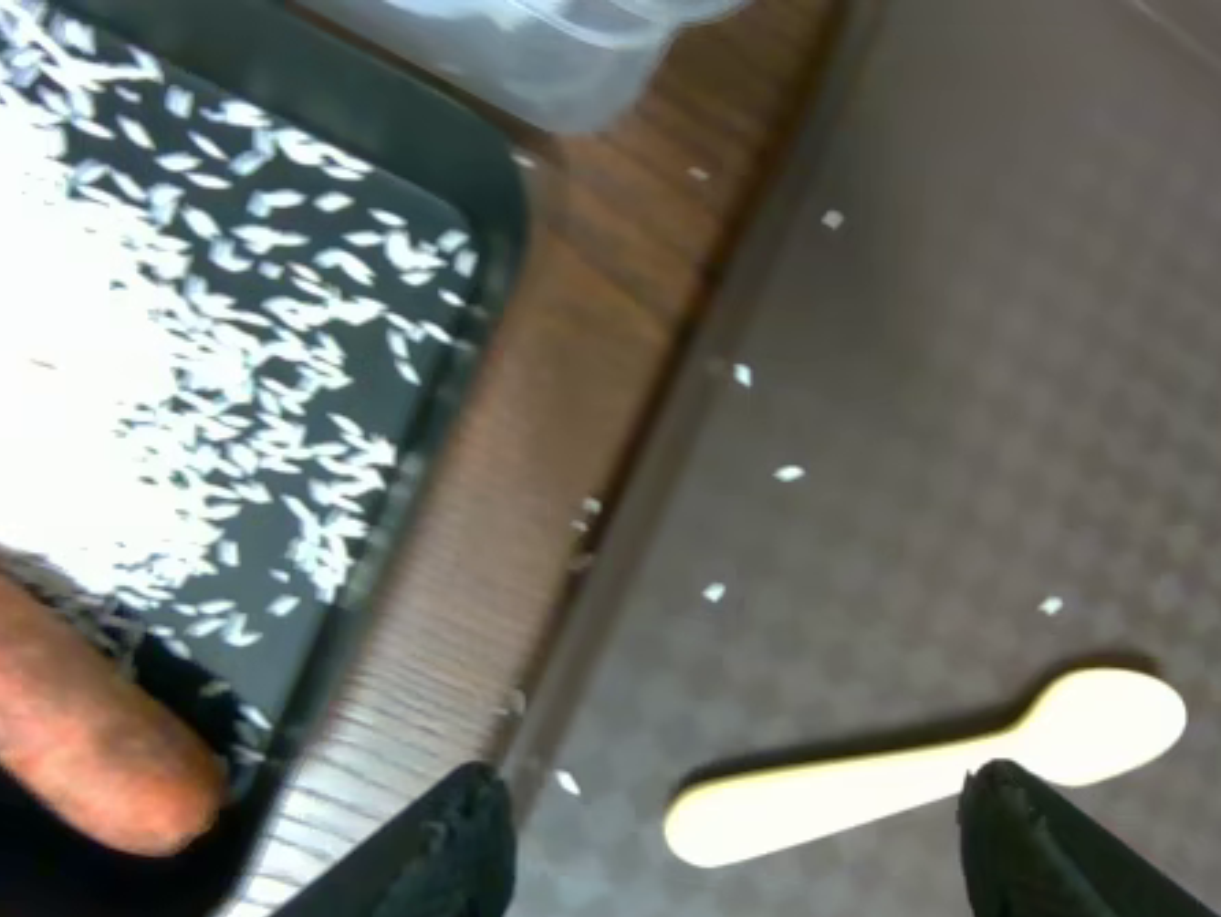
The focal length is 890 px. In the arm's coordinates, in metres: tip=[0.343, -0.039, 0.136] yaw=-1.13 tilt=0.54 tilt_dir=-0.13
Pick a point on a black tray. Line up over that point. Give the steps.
Black tray: at (1140, 324)
Going straight down, the gripper lands at: (552, 618)
Gap right in the image ≈ 0.183 m
Gap up in the image ≈ 0.088 m
Image right, in the arm's axes = (cos(yaw), sin(yaw)) = (cos(-1.13), sin(-1.13)) = (0.427, -0.904)
Image up, in the arm's axes = (-sin(yaw), cos(yaw)) = (0.904, 0.427)
Move = gap right * image right + gap up * image up = 0.183 * (0.427, -0.904) + 0.088 * (0.904, 0.427) = (0.158, -0.128) m
Goal = tip + move = (0.343, -0.039) + (0.158, -0.128) = (0.501, -0.167) m
Length of the move = sqrt(0.158^2 + (-0.128)^2) = 0.203 m
Lined up already (within 0.02 m)? 0.203 >= 0.02, so no
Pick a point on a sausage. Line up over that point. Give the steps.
Sausage: at (61, 721)
Going straight down, the gripper lands at: (552, 618)
Gap right in the image ≈ -0.101 m
Gap up in the image ≈ -0.014 m
Image right, in the arm's axes = (cos(yaw), sin(yaw)) = (cos(-1.13), sin(-1.13)) = (0.427, -0.904)
Image up, in the arm's axes = (-sin(yaw), cos(yaw)) = (0.904, 0.427)
Move = gap right * image right + gap up * image up = -0.101 * (0.427, -0.904) + (-0.014) * (0.904, 0.427) = (-0.056, 0.085) m
Goal = tip + move = (0.343, -0.039) + (-0.056, 0.085) = (0.287, 0.046) m
Length of the move = sqrt((-0.056)^2 + 0.085^2) = 0.102 m
Lined up already (within 0.02 m)? 0.102 >= 0.02, so no
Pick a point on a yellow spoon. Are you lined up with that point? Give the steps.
Yellow spoon: at (1101, 724)
Going straight down, the gripper lands at: (552, 618)
Gap right in the image ≈ 0.165 m
Gap up in the image ≈ -0.036 m
Image right, in the arm's axes = (cos(yaw), sin(yaw)) = (cos(-1.13), sin(-1.13)) = (0.427, -0.904)
Image up, in the arm's axes = (-sin(yaw), cos(yaw)) = (0.904, 0.427)
Move = gap right * image right + gap up * image up = 0.165 * (0.427, -0.904) + (-0.036) * (0.904, 0.427) = (0.038, -0.165) m
Goal = tip + move = (0.343, -0.039) + (0.038, -0.165) = (0.381, -0.204) m
Length of the move = sqrt(0.038^2 + (-0.165)^2) = 0.169 m
Lined up (within 0.02 m)? 0.169 >= 0.02, so no
